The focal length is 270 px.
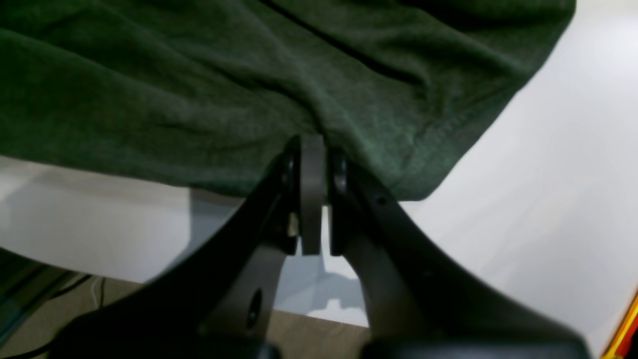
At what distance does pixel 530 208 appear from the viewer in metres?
0.21

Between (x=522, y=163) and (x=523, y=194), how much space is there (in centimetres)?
2.4

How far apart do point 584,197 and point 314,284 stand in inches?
8.88

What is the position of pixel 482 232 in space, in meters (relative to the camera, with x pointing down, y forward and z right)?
(0.040, 0.204, 0.122)

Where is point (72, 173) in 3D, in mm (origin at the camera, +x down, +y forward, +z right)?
(-4, 144, -132)

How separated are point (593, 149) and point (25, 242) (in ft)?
1.25

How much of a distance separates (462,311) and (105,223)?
0.18m

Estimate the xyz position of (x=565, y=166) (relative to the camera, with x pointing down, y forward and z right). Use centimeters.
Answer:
(-1.0, 20.6, 18.8)

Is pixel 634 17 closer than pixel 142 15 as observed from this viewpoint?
No

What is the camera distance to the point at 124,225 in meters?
0.15

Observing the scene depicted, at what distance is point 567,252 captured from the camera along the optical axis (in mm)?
225

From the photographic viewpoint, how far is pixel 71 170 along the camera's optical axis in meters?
0.14

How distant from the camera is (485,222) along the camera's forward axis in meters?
0.20

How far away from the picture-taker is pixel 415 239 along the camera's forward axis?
0.07 metres

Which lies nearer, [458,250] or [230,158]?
[230,158]

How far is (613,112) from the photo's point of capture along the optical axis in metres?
0.20

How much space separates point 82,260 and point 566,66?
33.4 cm

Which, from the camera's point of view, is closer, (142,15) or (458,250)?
(142,15)

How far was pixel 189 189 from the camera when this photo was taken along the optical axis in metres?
0.15

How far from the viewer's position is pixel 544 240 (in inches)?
8.55
